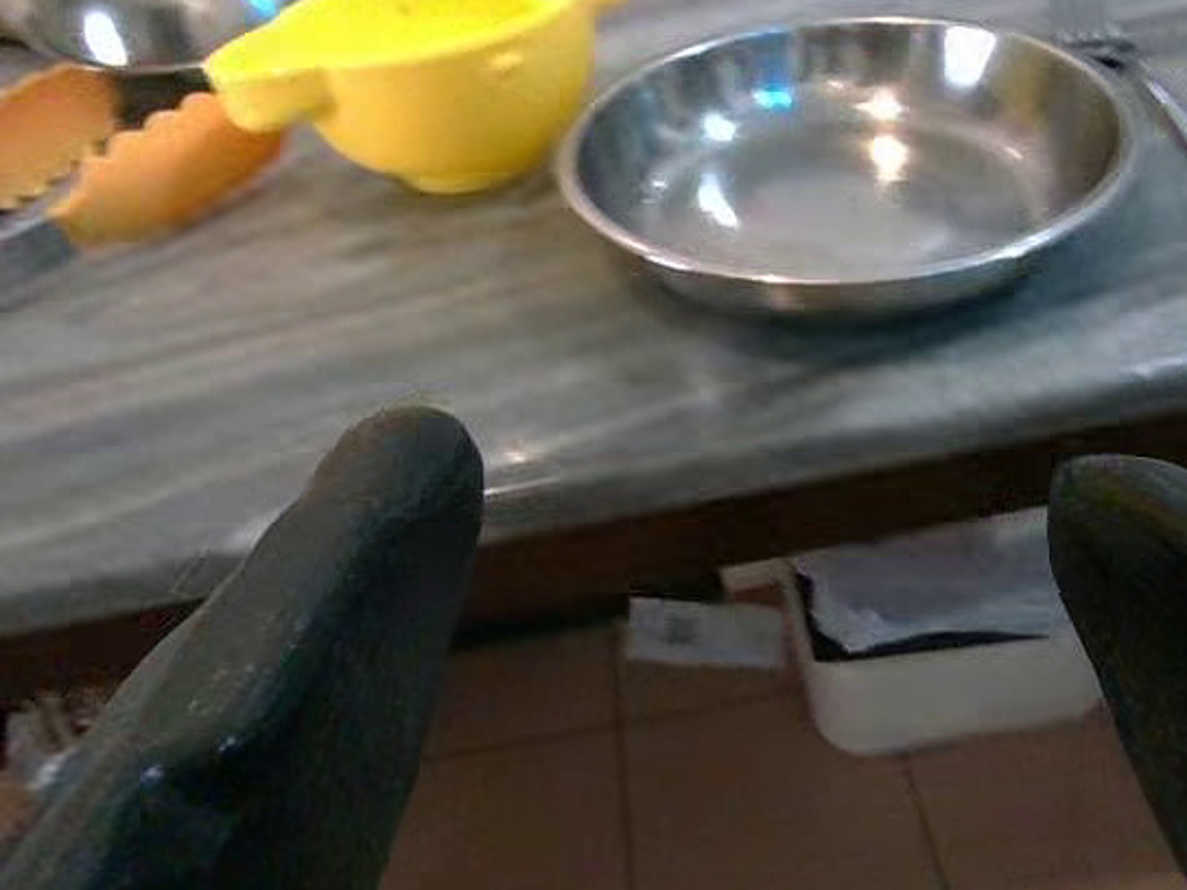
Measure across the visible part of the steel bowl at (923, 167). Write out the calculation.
Physical size ≈ 15.7 cm
Edge pixels: (556, 167), (1129, 167)
Apparent size = 1129 - 556 = 573 px
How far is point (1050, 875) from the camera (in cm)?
79.0
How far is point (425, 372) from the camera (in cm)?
24.9
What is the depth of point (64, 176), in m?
0.36
